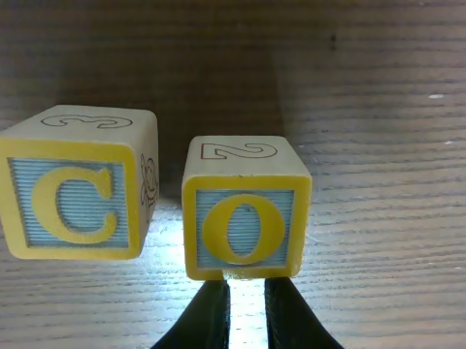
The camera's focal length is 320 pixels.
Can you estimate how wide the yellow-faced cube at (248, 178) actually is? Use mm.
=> 29mm
